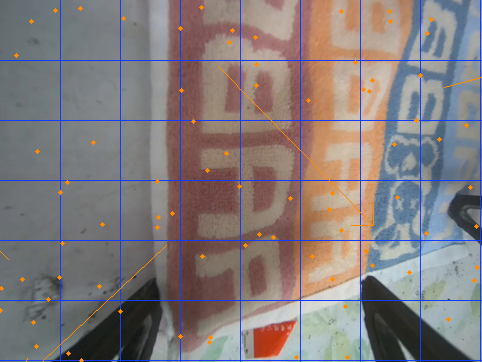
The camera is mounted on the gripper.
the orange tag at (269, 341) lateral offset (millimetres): right: 4
